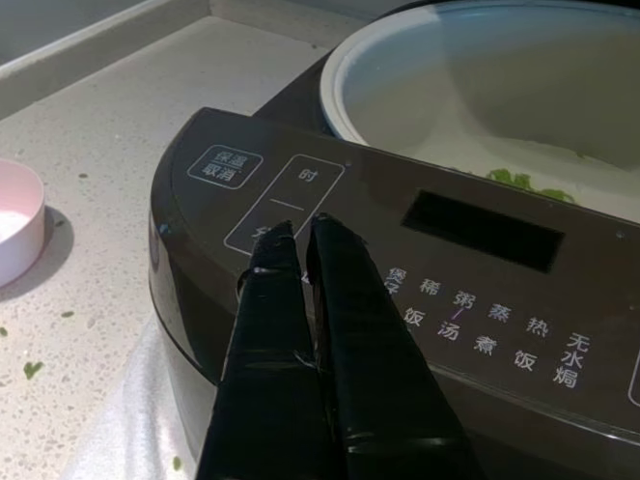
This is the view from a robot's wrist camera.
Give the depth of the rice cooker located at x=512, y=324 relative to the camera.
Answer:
About 0.155 meters
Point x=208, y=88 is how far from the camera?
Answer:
About 0.654 meters
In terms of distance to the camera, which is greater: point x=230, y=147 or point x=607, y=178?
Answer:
Point x=607, y=178
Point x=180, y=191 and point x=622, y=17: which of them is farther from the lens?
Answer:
Point x=622, y=17
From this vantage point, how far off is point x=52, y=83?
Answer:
About 0.631 meters
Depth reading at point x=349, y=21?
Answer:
About 0.722 meters
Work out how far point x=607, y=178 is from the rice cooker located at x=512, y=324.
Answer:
About 0.302 meters
